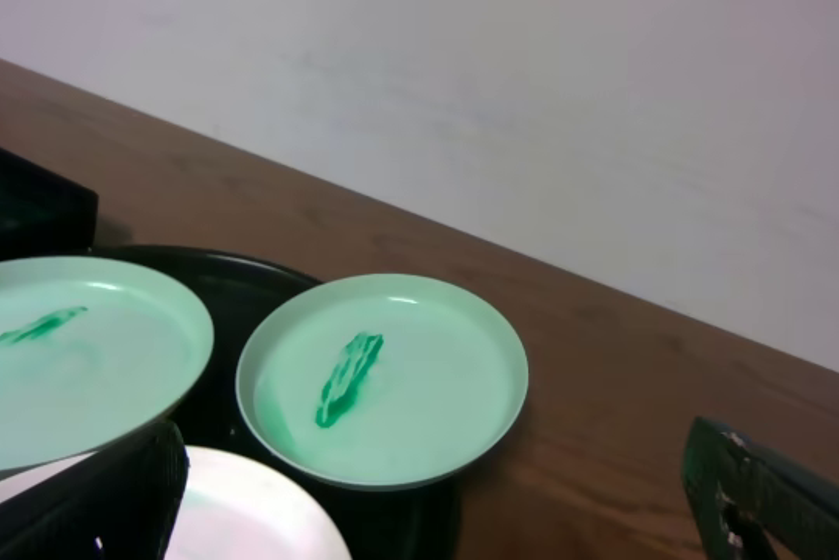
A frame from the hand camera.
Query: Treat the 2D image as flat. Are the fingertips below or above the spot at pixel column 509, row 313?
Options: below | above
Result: below
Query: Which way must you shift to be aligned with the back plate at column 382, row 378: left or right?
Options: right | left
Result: left
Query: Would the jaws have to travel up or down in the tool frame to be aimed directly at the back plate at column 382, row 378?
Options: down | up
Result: down
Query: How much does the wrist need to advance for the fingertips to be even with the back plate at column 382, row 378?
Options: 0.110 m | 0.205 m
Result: 0.205 m
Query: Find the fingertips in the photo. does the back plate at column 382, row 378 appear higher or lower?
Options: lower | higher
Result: higher
